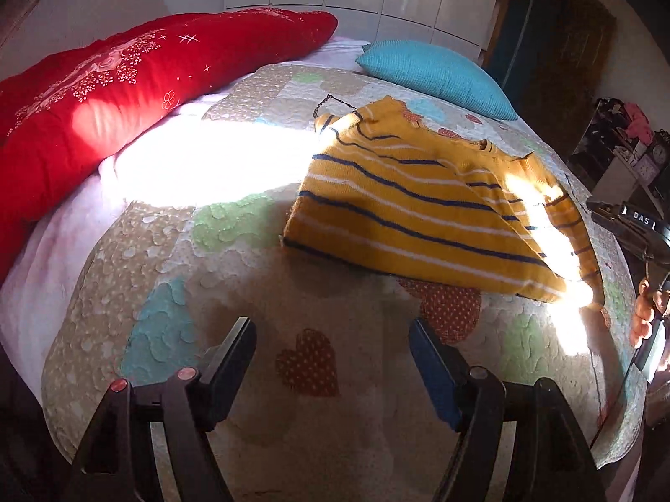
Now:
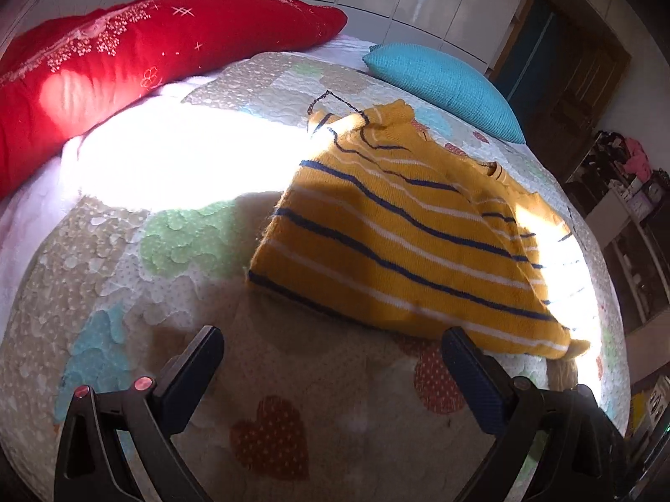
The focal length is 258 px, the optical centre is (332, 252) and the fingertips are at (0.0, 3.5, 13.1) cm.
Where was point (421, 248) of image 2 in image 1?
[414, 210]
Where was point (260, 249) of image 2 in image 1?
[290, 221]
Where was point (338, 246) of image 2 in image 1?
[348, 213]
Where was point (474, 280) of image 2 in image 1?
[465, 232]
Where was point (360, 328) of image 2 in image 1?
[374, 274]
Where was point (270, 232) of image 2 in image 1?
[296, 208]
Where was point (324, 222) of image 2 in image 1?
[335, 197]
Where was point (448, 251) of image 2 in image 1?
[438, 211]
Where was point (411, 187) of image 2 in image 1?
[402, 166]
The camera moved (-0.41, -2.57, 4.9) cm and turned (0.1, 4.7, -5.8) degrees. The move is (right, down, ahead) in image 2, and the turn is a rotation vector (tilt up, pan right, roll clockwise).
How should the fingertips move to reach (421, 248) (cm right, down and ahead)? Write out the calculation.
Same point in image 1: (414, 210)
Lens distortion: small
With the camera's turn undone = (414, 210) rotated by (-0.1, -4.7, 5.8) degrees = (395, 219)
Parallax in y = 219 - 248 = -29 px
Pixels from centre = 219 - 252 = -33 px
Depth = (focal length * move down - pixels from centre * move ahead) / parallax = (258 * (-2.57) - (-33) * 4.9) / (-29) = (-663.06 - (-161.7)) / (-29) = -501.36 / (-29) = 17.3 cm
Right of the camera ≈ 6.2 cm
Down from the camera ≈ -0.3 cm
From the fingertips = (right, down, depth) - fingertips = (6.2, -0.3, 17.3) - (0.0, 3.5, 13.1) = (6.2, -3.8, 4.2) cm
Between the fingers? no
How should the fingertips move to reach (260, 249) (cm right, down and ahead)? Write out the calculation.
Same point in image 1: (290, 221)
Lens distortion: small
With the camera's turn undone = (290, 221) rotated by (-0.1, -4.7, 5.8) degrees = (271, 216)
Parallax in y = 216 - 249 = -33 px
Pixels from centre = 216 - 252 = -36 px
Depth = (focal length * move down - pixels from centre * move ahead) / parallax = (258 * (-2.57) - (-36) * 4.9) / (-33) = (-663.06 - (-176.4)) / (-33) = -486.66 / (-33) = 14.7 cm
Right of the camera = (x - centre x) * depth / focal length = (260 - 332) * 14.7 / 258 = -4.1 cm
Down from the camera = (y - centre y) * depth / focal length = (249 - 252) * 14.7 / 258 = -0.2 cm
From the fingertips = (right, down, depth) - fingertips = (-4.1, -0.2, 14.7) - (0.0, 3.5, 13.1) = (-4.1, -3.7, 1.6) cm
Between the fingers? no
